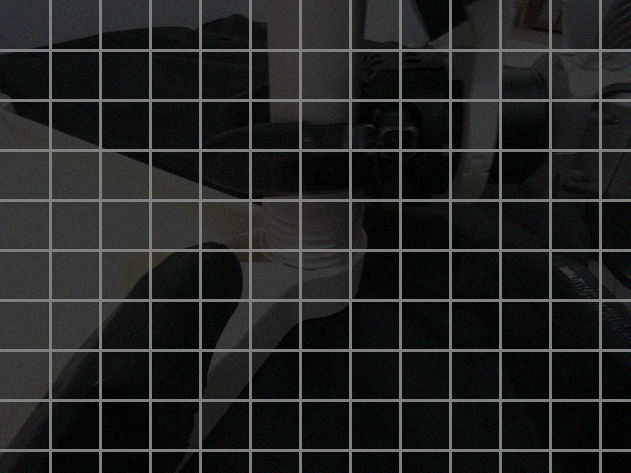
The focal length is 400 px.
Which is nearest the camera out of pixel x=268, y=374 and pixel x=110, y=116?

pixel x=268, y=374

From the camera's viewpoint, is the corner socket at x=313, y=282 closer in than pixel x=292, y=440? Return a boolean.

false

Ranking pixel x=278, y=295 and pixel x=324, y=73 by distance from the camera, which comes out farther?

pixel x=278, y=295

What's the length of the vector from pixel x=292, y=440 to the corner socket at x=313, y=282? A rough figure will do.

7 cm

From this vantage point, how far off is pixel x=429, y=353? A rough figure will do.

18 cm

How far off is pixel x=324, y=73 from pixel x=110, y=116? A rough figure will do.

26 cm

